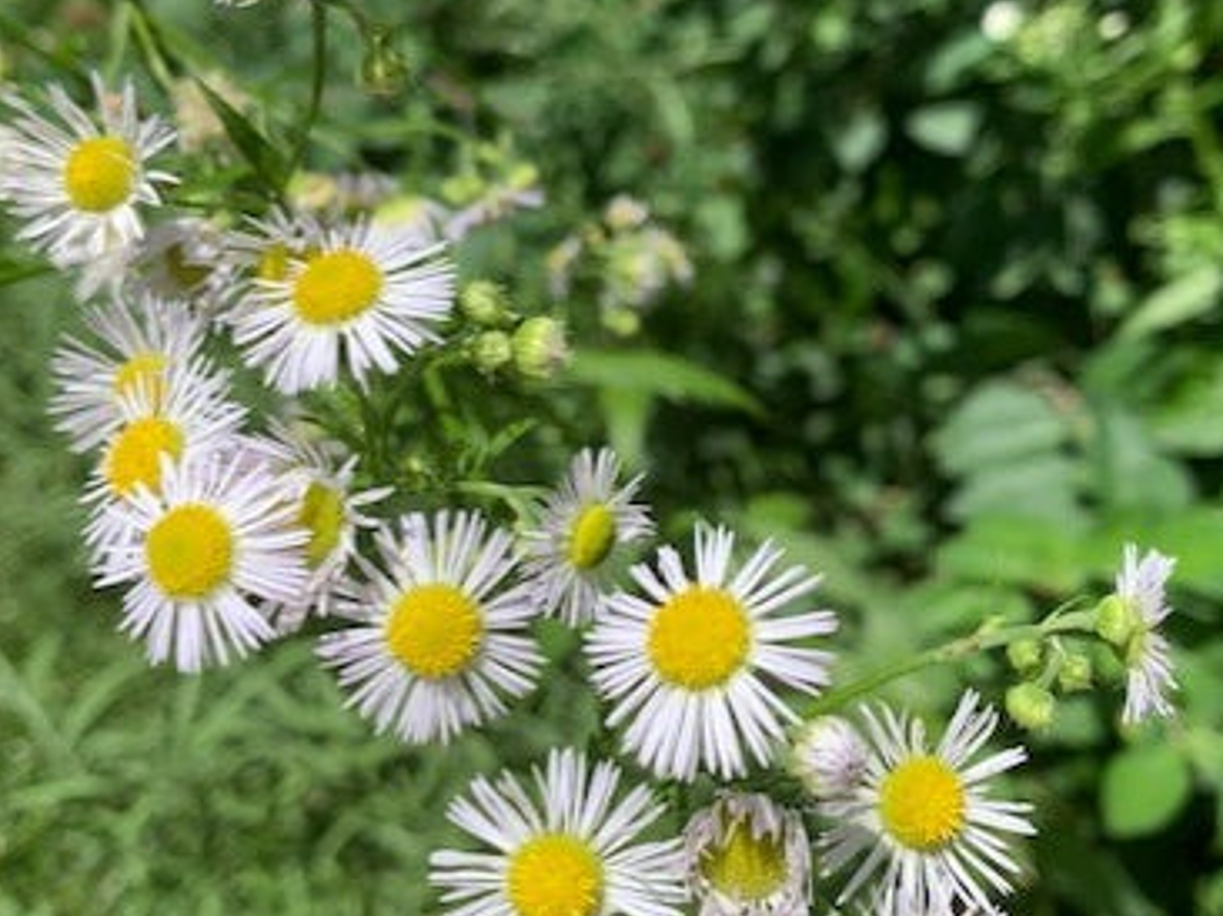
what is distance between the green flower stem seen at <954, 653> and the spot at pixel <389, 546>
1.6 inches.
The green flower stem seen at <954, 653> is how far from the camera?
7.6 inches.
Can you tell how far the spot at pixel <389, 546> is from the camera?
7.9 inches.
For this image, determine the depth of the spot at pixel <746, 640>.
7.8 inches.
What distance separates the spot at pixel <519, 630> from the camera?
8.0 inches.
